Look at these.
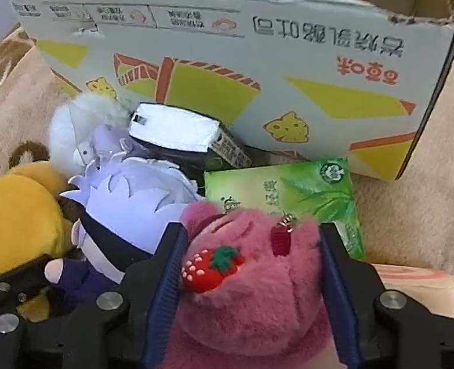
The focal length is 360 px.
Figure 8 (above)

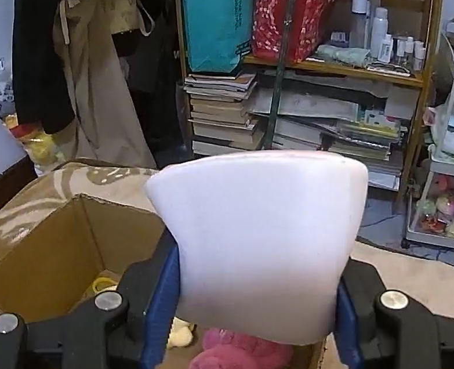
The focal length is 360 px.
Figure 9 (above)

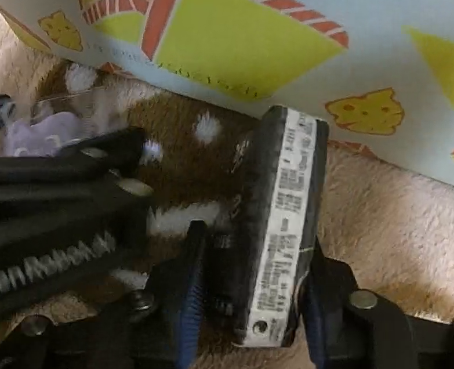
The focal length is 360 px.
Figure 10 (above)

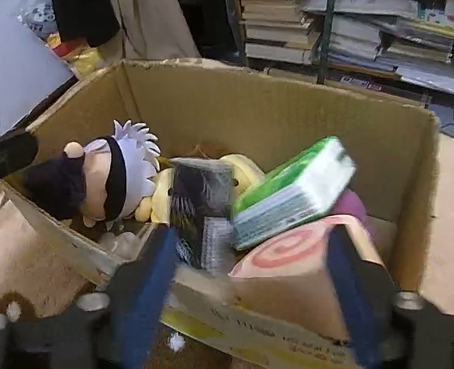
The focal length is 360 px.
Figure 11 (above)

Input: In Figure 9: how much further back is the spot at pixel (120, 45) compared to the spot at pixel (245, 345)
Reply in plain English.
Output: Just about 72.1 centimeters.
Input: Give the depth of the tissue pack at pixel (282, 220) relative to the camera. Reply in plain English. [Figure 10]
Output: About 9.2 centimeters.
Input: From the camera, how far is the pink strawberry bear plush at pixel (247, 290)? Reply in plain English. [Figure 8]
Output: The camera is 9.0 centimeters from the pink strawberry bear plush at pixel (247, 290).
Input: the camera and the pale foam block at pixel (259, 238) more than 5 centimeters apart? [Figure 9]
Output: yes
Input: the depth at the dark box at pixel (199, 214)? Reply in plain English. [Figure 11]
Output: Somewhere near 20.7 centimeters.
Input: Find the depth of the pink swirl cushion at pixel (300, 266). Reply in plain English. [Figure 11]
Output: The pink swirl cushion at pixel (300, 266) sits about 13.4 centimeters away.
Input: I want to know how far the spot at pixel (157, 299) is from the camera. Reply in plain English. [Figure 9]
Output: It's about 8.1 centimeters away.
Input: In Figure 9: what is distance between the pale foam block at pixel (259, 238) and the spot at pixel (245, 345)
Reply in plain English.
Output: Looks like 20.5 centimeters.
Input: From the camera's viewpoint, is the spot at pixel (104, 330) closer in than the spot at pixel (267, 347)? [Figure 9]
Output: yes
